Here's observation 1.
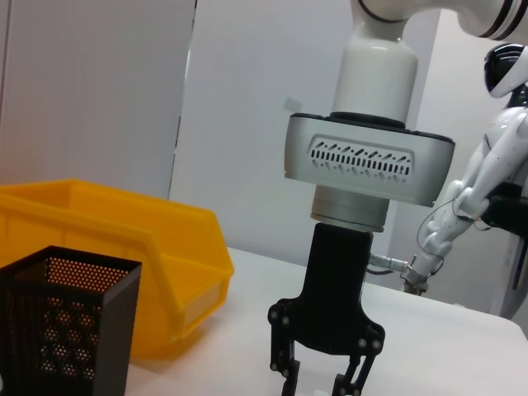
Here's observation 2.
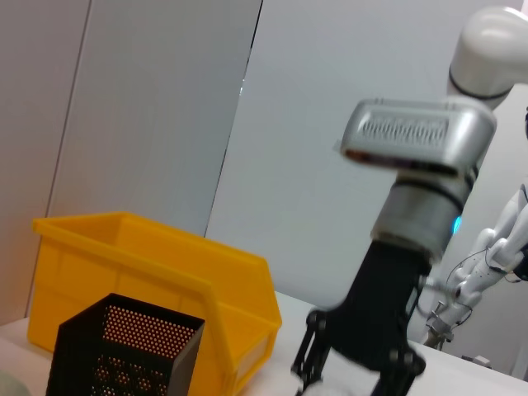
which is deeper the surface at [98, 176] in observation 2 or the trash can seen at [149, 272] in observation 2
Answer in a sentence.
In terms of distance to the camera, between the surface at [98, 176] in observation 2 and the trash can seen at [149, 272] in observation 2 the larger belongs to the surface at [98, 176] in observation 2.
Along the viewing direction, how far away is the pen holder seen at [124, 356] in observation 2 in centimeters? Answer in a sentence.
The distance from the camera to the pen holder seen at [124, 356] in observation 2 is 28.7 cm.
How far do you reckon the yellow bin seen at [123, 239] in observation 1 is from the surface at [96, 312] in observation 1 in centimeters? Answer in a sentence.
The yellow bin seen at [123, 239] in observation 1 and the surface at [96, 312] in observation 1 sit about 13.0 cm from each other.
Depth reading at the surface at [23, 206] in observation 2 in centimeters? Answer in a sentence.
The surface at [23, 206] in observation 2 sits 48.8 cm from the camera.
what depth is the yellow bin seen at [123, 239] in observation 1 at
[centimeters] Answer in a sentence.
In camera coordinates, the yellow bin seen at [123, 239] in observation 1 has a depth of 43.1 cm.
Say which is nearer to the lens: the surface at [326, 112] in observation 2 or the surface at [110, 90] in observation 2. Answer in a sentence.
Of the surface at [110, 90] in observation 2 and the surface at [326, 112] in observation 2, the one nearer the lens is the surface at [110, 90] in observation 2.
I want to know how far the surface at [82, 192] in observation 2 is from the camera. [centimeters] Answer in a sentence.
Along the camera's viewing axis, the surface at [82, 192] in observation 2 is 56.0 cm out.
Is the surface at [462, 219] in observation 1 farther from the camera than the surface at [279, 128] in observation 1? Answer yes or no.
yes
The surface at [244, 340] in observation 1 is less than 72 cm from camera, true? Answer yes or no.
yes
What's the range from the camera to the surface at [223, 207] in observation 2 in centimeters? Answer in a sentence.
From the look of it, the surface at [223, 207] in observation 2 is 89.4 cm from the camera.
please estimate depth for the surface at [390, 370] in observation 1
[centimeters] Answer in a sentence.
Along the camera's viewing axis, the surface at [390, 370] in observation 1 is 51.9 cm out.
